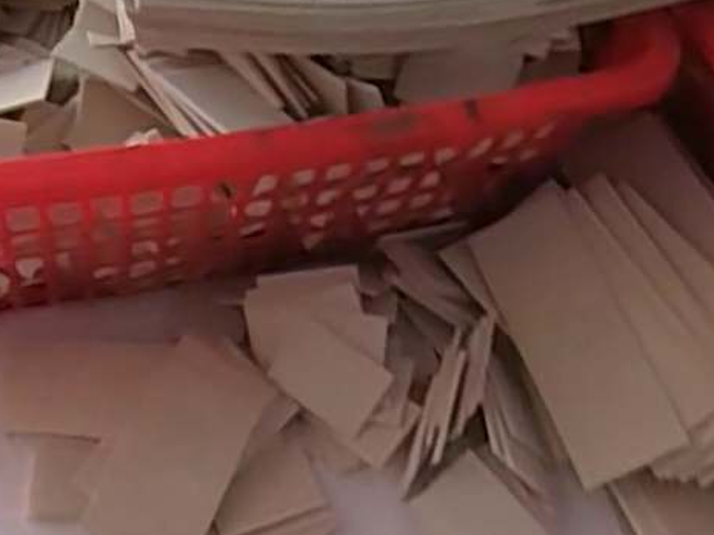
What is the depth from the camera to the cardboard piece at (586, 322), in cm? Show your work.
Edges: (507, 215), (639, 469)
Physical size parallel to the image plane ≈ 14.6 cm
Size in the image = √((639 - 507)² + (469 - 215)²) = 286 px
Focal length ≈ 1040 px
Depth = focal length · physical size / size in the image = 1040 · 14.6 / 286 = 53.1 cm
